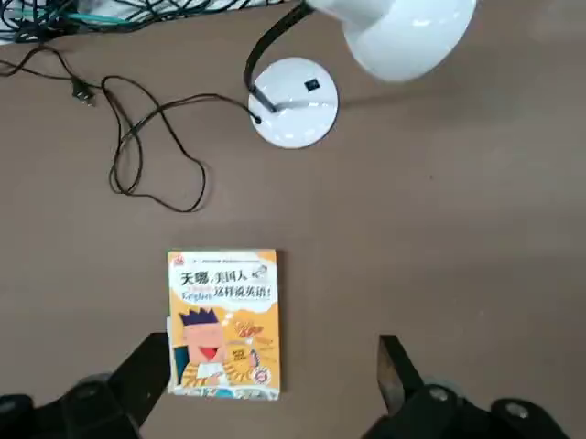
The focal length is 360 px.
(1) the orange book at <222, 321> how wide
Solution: 183 millimeters.
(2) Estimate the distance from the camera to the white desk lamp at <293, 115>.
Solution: 558 millimeters.
